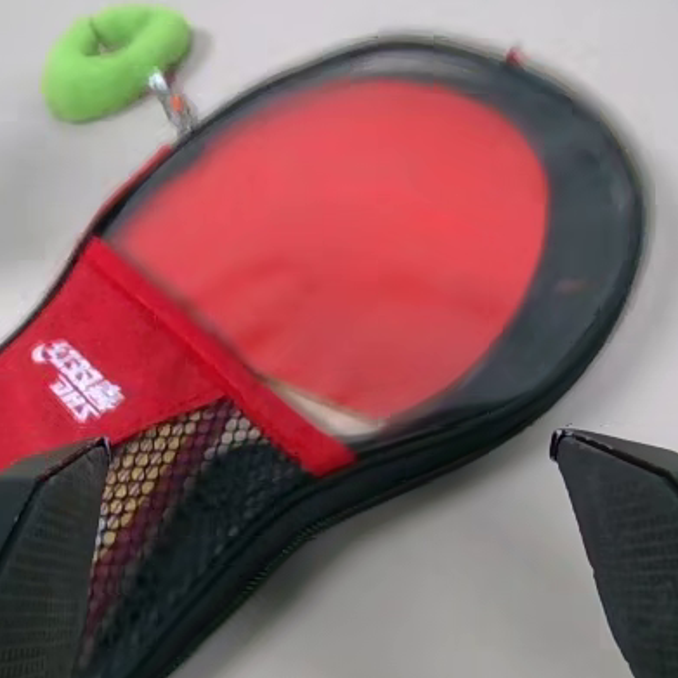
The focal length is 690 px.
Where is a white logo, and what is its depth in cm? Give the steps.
Position in the image: (87, 394)
Edge pixels: (57, 396), (89, 364)
Size in pixels = √((89 − 57)² + (396 − 364)²) = 45 px
Real size ≈ 1.3 cm
Distance from the camera = focal length × real size / size in pixels = 690 × 1.3 / 45 = 19.9 cm
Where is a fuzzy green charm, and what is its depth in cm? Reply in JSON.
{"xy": [99, 65], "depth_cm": 27.5}
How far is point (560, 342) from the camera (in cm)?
16.0
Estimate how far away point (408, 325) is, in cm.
17.7
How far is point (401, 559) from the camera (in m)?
0.162
